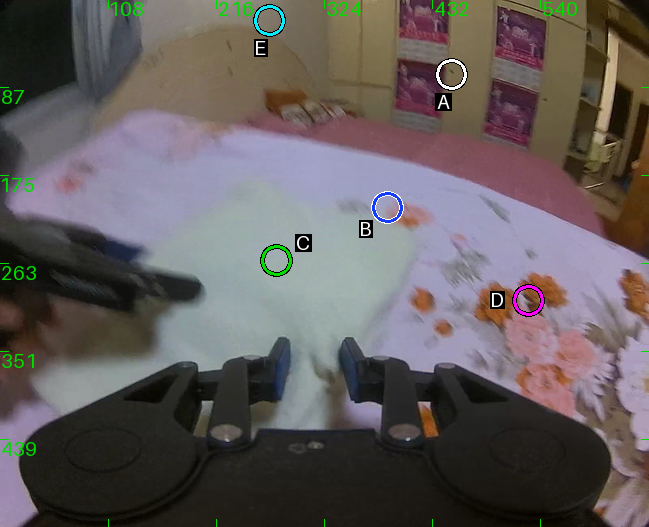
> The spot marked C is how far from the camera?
That's 20.1 cm.
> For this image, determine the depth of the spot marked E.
137.7 cm, roughly.
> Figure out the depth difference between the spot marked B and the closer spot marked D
About 10.5 cm.
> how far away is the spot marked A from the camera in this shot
About 175.3 cm.
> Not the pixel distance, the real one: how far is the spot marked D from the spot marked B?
It's about 19.1 cm.
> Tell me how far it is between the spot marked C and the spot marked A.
Approximately 240.5 cm.
